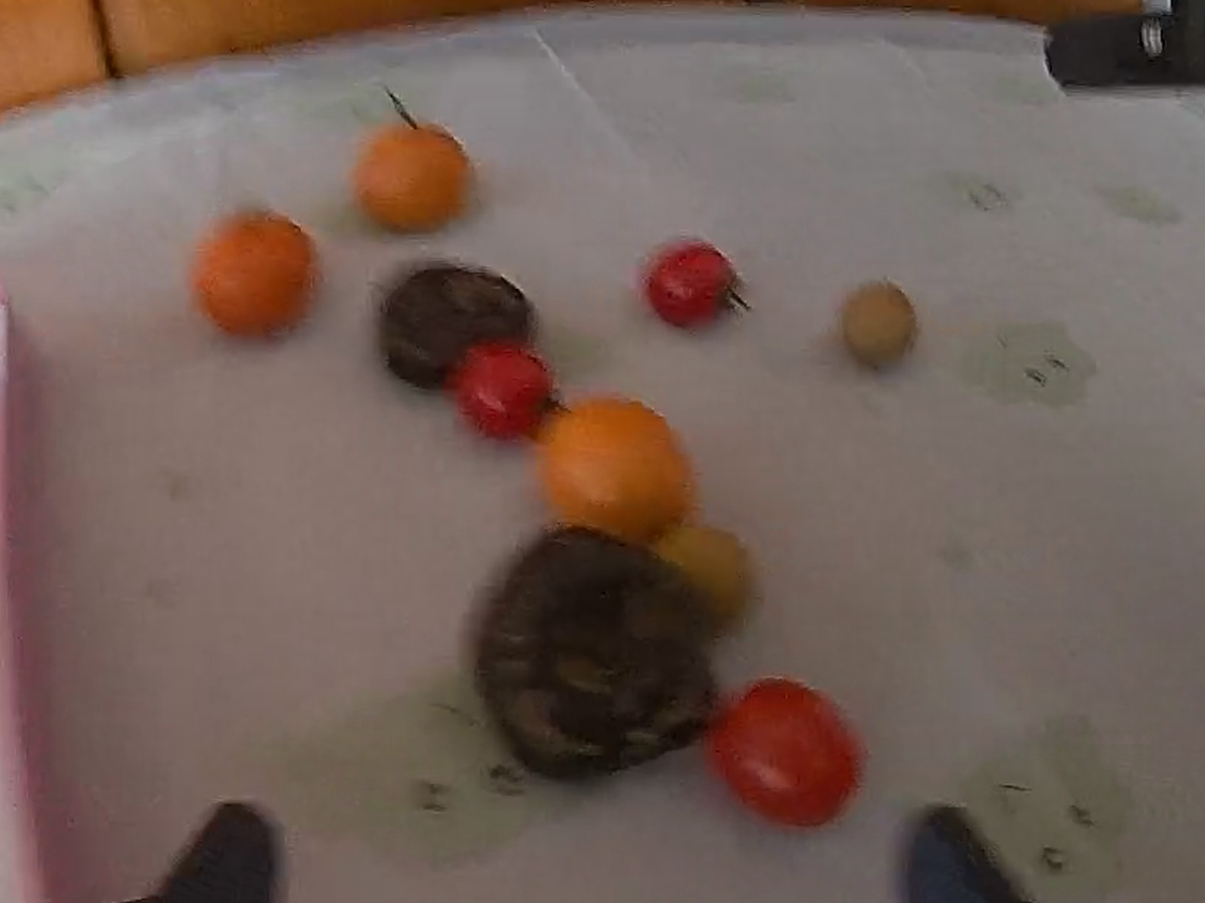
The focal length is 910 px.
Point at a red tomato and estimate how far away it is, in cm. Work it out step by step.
Position in the image: (787, 754)
Edge pixels: (742, 800), (834, 707)
Apparent size = sqrt((834 - 742)^2 + (800 - 707)^2) = 131 px
Actual size ≈ 2.5 cm
Distance = focal length * actual size / apparent size = 910 * 2.5 / 131 = 17.4 cm
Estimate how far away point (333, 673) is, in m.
0.19
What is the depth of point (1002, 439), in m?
0.25
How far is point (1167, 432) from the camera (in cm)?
26.2
